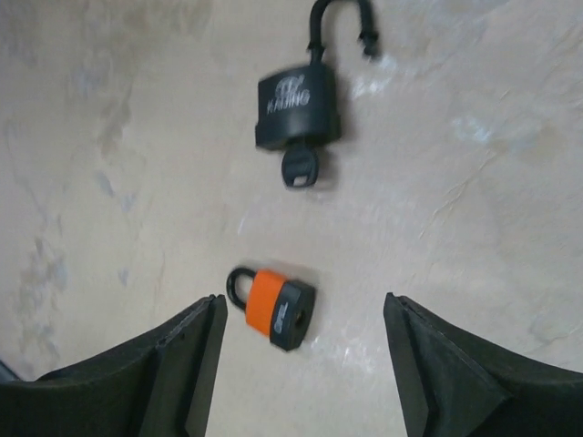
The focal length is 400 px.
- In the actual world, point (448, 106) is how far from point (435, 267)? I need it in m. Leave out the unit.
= 0.095
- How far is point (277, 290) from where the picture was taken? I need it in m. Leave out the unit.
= 0.262
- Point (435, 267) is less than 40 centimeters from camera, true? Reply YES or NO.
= YES
